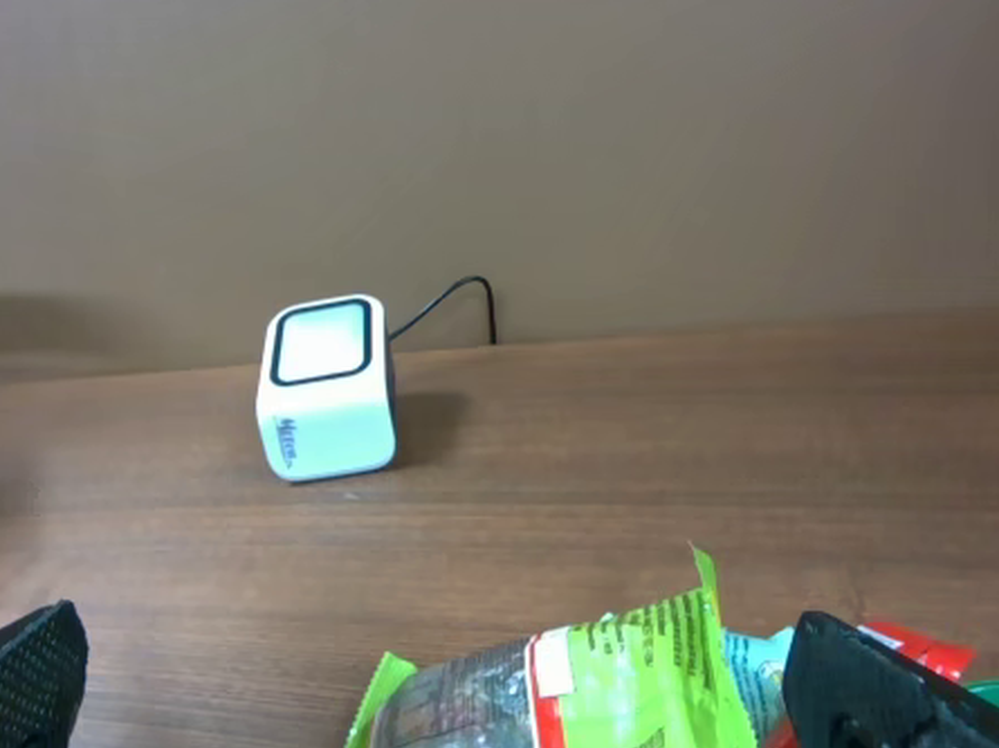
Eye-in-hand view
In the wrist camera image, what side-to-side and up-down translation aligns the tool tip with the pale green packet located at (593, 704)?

right: 4.9 cm and down: 11.8 cm

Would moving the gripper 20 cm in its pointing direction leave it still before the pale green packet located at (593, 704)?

no

